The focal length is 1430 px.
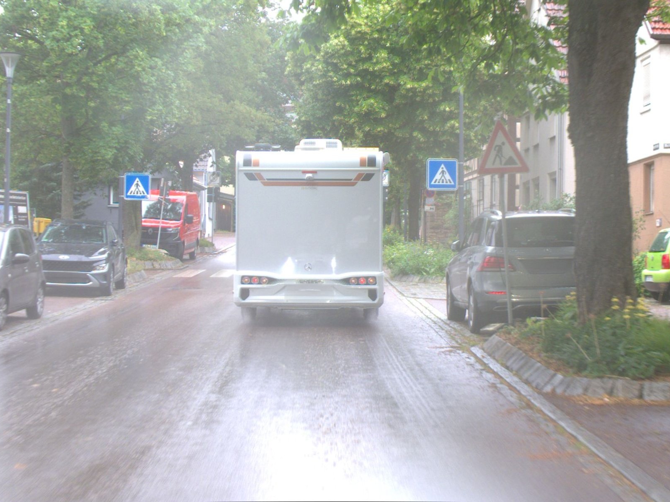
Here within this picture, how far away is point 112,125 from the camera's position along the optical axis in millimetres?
34398

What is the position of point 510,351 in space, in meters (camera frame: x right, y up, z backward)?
(2.03, -1.15, -16.60)

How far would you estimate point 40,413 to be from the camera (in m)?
11.7

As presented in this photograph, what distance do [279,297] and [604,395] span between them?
9080mm

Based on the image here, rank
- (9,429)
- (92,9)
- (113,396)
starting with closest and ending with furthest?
(9,429)
(113,396)
(92,9)

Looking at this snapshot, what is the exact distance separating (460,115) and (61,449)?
3713cm

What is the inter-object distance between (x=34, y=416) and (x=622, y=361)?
5210 mm

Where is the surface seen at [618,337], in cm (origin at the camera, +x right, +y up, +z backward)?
(273, -83, -1387)

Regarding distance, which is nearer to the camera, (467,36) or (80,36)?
(467,36)

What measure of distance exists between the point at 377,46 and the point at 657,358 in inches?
1347

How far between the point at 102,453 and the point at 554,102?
11.2 m

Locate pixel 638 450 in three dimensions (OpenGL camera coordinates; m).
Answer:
(2.05, -1.34, -9.68)

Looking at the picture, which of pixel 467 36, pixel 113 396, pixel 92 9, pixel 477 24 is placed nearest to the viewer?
pixel 113 396

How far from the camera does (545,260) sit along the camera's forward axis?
19.5 metres

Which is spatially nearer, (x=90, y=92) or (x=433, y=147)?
(x=90, y=92)

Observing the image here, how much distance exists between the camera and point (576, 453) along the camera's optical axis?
990cm

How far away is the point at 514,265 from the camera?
19.6 meters

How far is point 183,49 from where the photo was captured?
33.4 meters

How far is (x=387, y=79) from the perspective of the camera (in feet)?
152

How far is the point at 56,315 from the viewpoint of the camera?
23897 mm

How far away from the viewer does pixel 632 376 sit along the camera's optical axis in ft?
42.2

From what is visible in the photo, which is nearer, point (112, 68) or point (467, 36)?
point (467, 36)

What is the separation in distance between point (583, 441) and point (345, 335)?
1032cm
